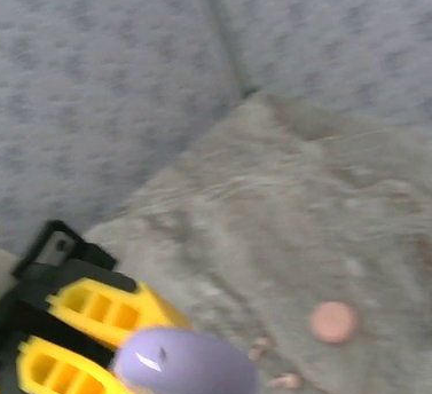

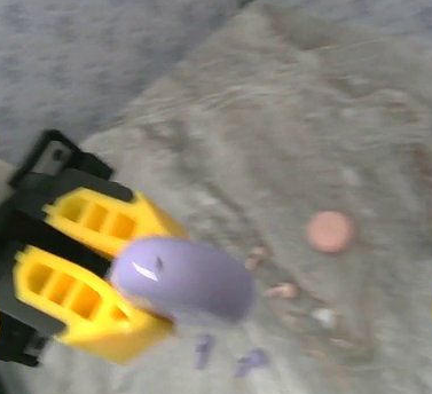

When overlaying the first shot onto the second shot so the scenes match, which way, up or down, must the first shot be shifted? Up
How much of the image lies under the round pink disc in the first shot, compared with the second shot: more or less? Less
